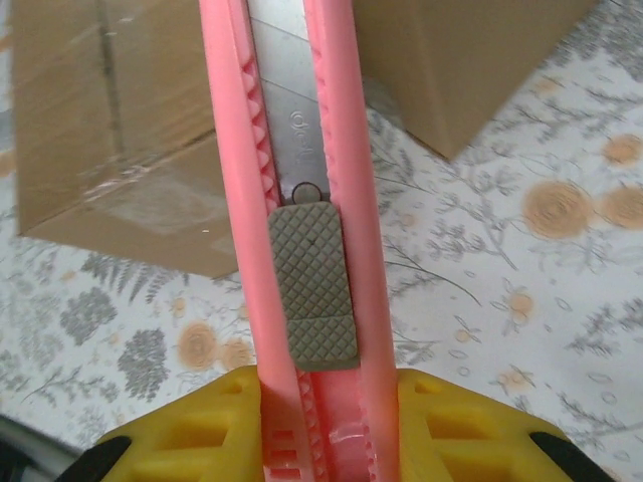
Estimate how far from the lens the knife at column 302, row 201 is.
Approx. 72 mm.
What's the depth to the spot at column 310, row 335?
Approx. 74 mm.
Distance of the spot at column 388, row 433 from camera < 41 mm? Return a boolean.
False
What's the distance from my viewpoint to the spot at column 552, row 366?
Approx. 238 mm.
How far does the spot at column 568, row 115 lie from the point of view of this shot?
Approx. 266 mm.
How far off is the spot at column 230, row 116 from the knife at column 302, row 201?
Approx. 20 mm.
If you stretched a string from the spot at column 245, row 359 straight to the spot at column 310, row 335, how long would it be?
Approx. 260 mm.
Work out how much farther the spot at column 245, row 359 lies from the camera than the spot at column 230, row 116 does.
Approx. 245 mm.
